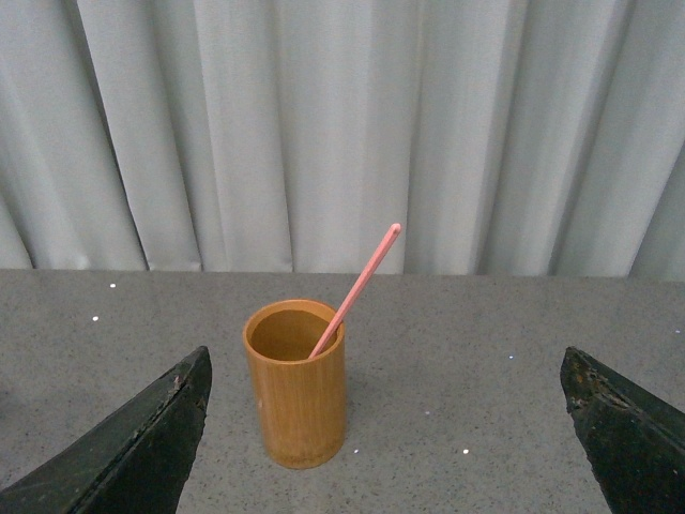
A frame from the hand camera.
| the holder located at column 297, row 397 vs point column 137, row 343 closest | the holder located at column 297, row 397 |
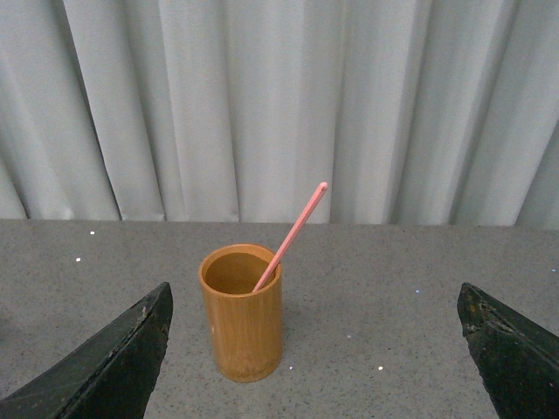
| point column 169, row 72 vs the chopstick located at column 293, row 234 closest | the chopstick located at column 293, row 234 |
